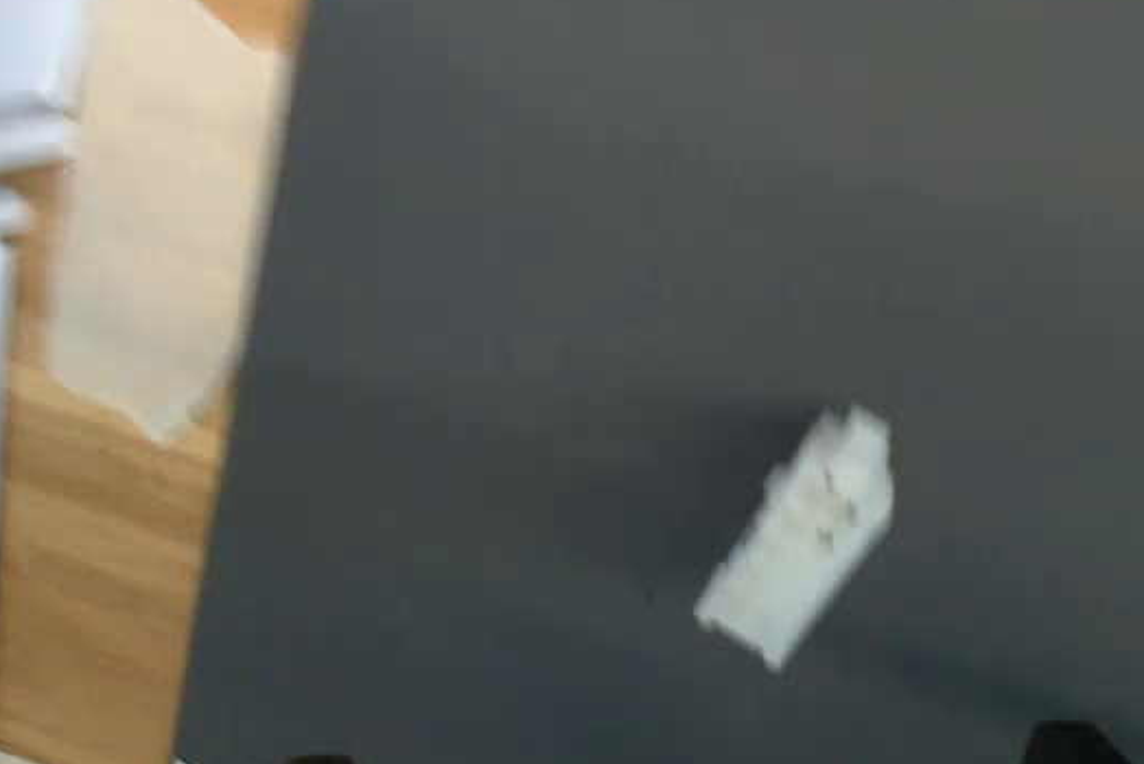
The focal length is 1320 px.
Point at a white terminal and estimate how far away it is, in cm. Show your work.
Position in the image: (795, 537)
Opposite edges: (729, 634), (887, 424)
Apparent size = √((887 − 729)² + (634 − 424)²) = 263 px
Physical size ≈ 3.6 cm
Depth = focal length × physical size ÷ apparent size = 1320 × 3.6 ÷ 263 = 18.1 cm
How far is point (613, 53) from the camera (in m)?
0.178
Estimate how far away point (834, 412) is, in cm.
18.4
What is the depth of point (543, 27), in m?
0.179
